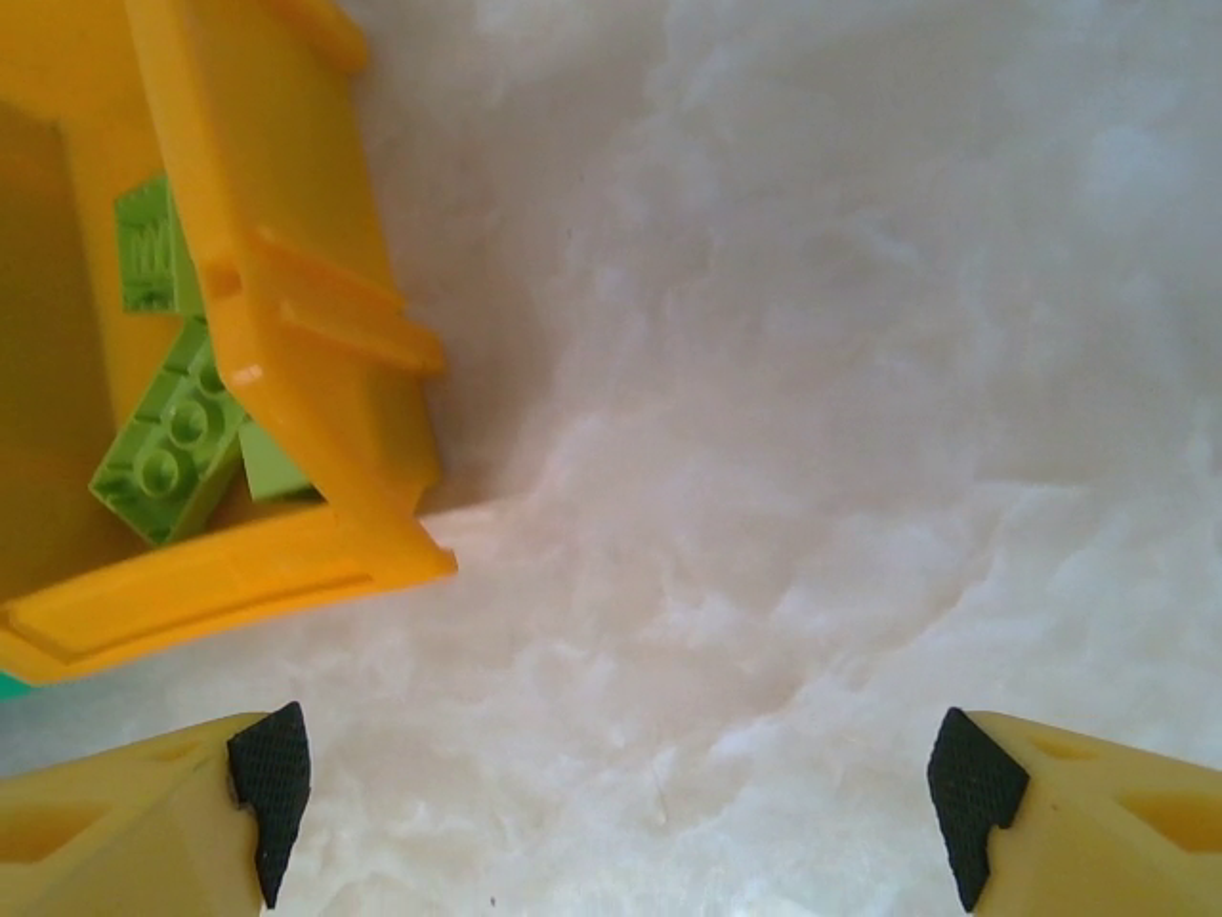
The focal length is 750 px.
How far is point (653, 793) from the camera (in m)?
0.180
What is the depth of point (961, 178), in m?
0.165
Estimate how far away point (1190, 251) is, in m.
0.153
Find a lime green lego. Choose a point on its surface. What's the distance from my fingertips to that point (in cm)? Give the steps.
Where the fingertips would meet: at (616, 750), depth ≈ 9.3 cm
Lime green lego: at (155, 258), depth ≈ 19.0 cm
Forward = object depth - fingertip depth = 19.0 - 9.3 = 9.7 cm
Right of the fingertips ≈ -11.7 cm
Down from the fingertips ≈ -8.8 cm
Total distance = √(forward² + right² + down²) = √(9.7² + (-11.7)² + (-8.8)²) = 17.6 cm
